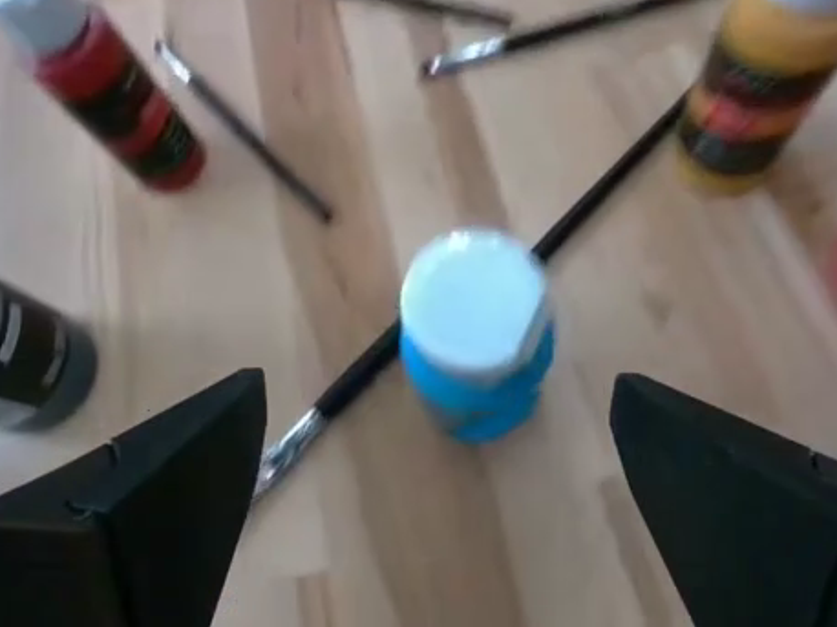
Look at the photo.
fingertip distance (the white cap at (31, 0)) = 6.7 inches.
